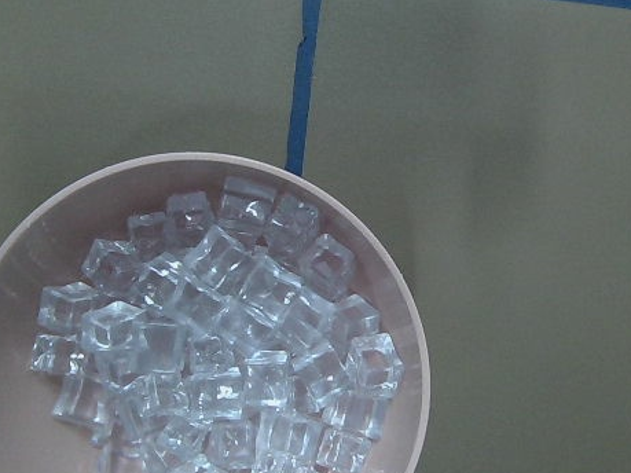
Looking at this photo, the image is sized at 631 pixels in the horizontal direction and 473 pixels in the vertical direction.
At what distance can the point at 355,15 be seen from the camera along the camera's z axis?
0.363 metres

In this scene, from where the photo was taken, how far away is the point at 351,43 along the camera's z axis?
363mm

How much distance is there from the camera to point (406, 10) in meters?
0.362

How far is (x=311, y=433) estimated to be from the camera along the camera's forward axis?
314 millimetres

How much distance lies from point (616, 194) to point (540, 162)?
4.8 cm

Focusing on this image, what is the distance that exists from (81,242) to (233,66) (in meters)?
0.129

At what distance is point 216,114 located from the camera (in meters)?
0.365

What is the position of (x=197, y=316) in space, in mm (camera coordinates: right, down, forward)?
(-57, 39, 310)

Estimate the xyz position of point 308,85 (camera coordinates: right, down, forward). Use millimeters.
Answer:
(-4, -85, 364)

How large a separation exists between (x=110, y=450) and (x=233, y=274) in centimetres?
11.4

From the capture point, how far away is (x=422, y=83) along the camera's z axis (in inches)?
14.27

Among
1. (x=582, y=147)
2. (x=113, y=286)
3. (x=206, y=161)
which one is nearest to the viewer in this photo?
(x=206, y=161)

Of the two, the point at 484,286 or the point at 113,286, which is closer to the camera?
the point at 113,286

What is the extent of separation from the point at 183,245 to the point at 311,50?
134 mm

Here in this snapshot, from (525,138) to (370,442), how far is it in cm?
19.1

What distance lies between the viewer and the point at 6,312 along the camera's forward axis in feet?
0.957

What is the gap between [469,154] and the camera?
0.363m

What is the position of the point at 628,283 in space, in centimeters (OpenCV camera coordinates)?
(18.3, 2.8, 36.2)

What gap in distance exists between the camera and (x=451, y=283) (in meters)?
0.364

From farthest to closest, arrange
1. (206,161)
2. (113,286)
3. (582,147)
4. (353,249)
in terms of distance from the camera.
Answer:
(582,147) > (113,286) > (353,249) > (206,161)

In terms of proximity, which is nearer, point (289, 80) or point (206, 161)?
point (206, 161)

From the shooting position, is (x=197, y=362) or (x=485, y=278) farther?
(x=485, y=278)

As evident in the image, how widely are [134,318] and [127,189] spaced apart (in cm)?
6.5
